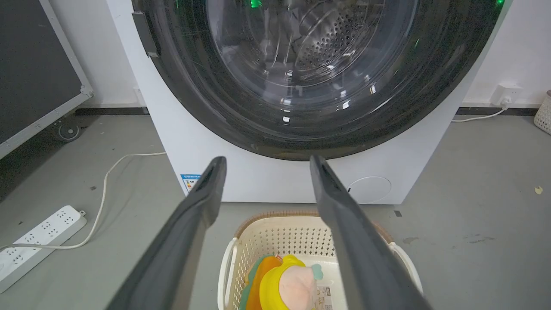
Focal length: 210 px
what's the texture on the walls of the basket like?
it's covered in rows of little holes.

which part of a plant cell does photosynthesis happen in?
the chloroplast

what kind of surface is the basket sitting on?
a plain grey floor

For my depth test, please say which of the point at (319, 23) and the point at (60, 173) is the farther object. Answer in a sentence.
Of the point at (319, 23) and the point at (60, 173), the more distant from the viewpoint is the point at (60, 173).

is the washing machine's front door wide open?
no, it's shut

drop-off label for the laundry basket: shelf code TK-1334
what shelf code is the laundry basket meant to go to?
the laundry basket goes to shelf code TK-1334.

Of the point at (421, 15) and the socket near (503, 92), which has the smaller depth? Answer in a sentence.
Measured from the camera, the closer of the point at (421, 15) and the socket near (503, 92) is the point at (421, 15).

